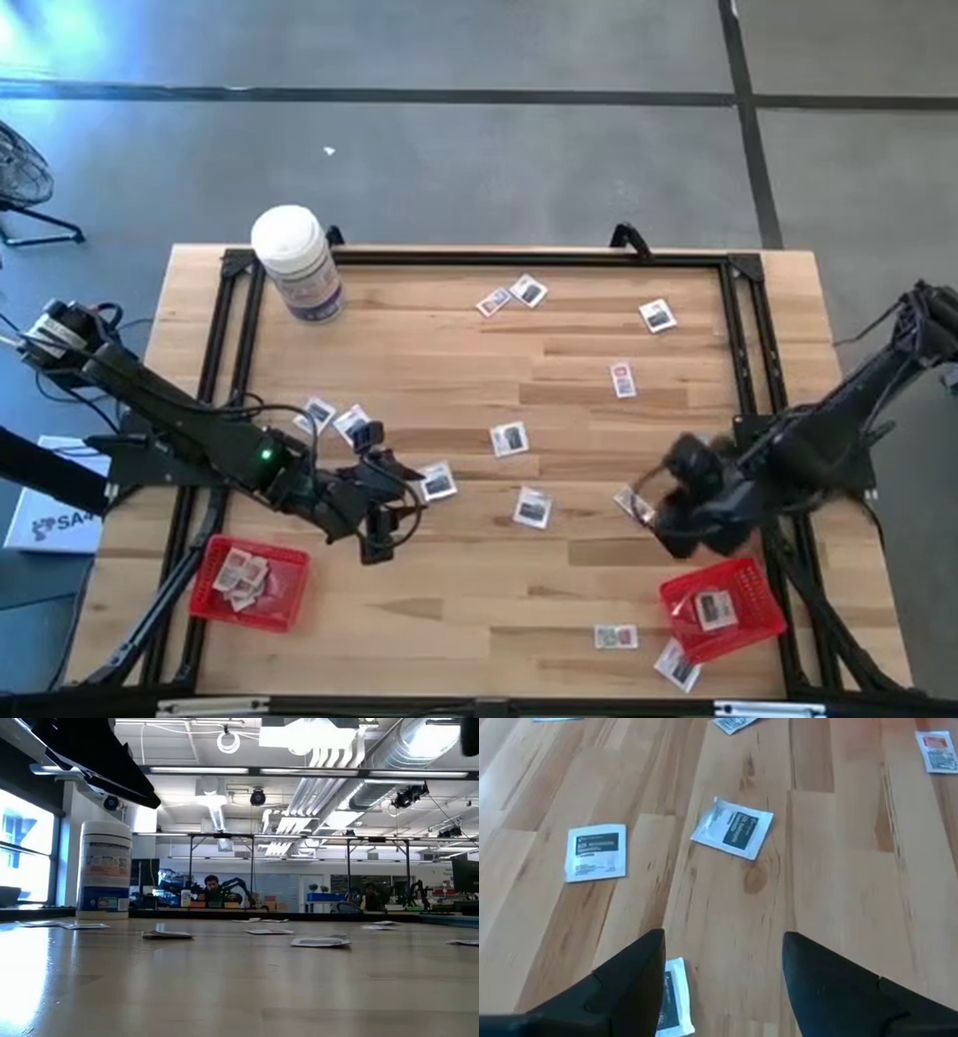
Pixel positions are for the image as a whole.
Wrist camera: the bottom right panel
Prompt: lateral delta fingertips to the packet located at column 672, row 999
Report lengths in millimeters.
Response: 28 millimetres to the left

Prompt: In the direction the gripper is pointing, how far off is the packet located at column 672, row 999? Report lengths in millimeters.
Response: 96 millimetres

